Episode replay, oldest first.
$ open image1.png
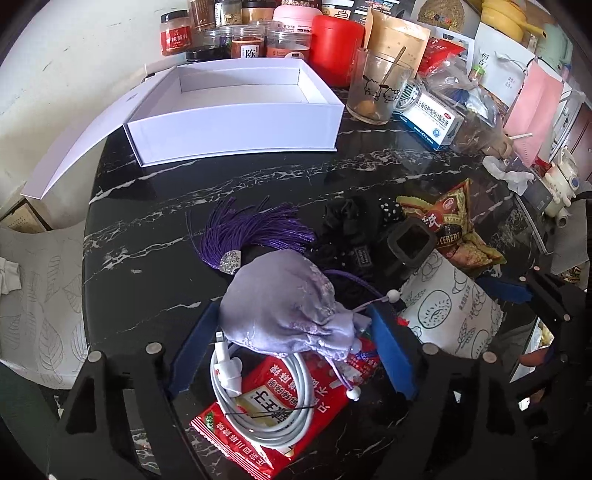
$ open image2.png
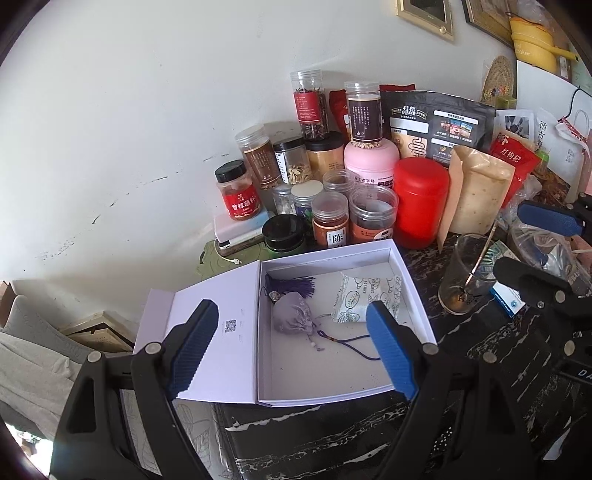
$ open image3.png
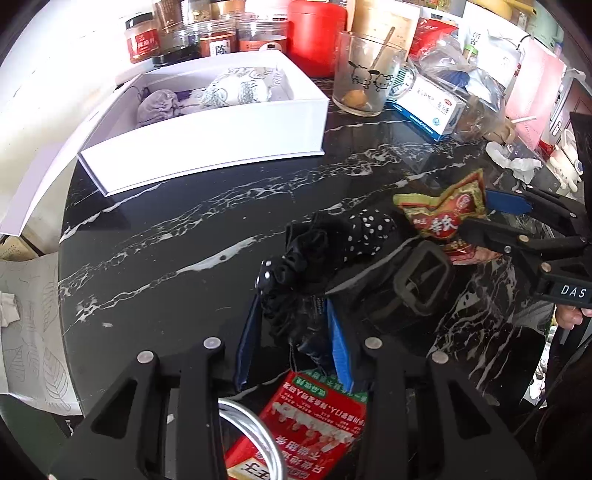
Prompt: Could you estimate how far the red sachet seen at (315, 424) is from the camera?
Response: Approximately 3.5 inches.

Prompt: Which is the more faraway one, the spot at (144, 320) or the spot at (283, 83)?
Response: The spot at (283, 83).

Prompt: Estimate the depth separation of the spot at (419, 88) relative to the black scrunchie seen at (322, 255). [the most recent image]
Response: Approximately 5.1 inches.

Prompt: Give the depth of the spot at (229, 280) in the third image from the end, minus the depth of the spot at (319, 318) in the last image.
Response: 2.3 inches.

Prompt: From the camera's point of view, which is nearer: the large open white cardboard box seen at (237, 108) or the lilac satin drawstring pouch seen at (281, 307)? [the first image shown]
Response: The lilac satin drawstring pouch.

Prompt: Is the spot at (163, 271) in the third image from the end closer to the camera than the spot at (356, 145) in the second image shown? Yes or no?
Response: Yes.

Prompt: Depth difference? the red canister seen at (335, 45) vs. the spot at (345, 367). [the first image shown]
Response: Approximately 7.5 inches.

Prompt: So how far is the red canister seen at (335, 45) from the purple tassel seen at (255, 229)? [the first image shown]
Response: Approximately 15.2 inches.

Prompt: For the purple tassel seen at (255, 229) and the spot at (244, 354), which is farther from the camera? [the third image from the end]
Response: The purple tassel seen at (255, 229).

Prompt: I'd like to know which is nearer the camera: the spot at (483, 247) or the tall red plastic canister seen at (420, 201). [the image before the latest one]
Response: The spot at (483, 247).

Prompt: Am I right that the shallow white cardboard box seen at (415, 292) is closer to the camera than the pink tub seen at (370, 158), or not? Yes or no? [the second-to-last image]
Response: Yes.

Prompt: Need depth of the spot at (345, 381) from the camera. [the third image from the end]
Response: Approximately 4.1 inches.

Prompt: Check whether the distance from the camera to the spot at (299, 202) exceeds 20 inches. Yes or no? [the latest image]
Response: No.

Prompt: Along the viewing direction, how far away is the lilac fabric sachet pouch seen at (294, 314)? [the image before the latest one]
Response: Approximately 12.4 inches.

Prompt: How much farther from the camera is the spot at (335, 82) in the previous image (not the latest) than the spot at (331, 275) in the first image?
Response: 10.2 inches.

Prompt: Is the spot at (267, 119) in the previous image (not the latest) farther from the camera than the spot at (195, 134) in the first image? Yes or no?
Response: Yes.

